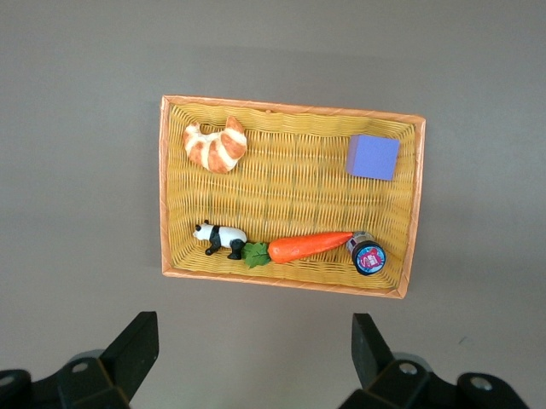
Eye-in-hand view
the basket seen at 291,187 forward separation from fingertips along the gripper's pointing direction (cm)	40.7
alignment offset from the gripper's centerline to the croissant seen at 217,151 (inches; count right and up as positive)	-3.2, 4.7
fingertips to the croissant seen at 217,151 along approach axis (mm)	361
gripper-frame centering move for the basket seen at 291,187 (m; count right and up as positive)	0.036, 0.061
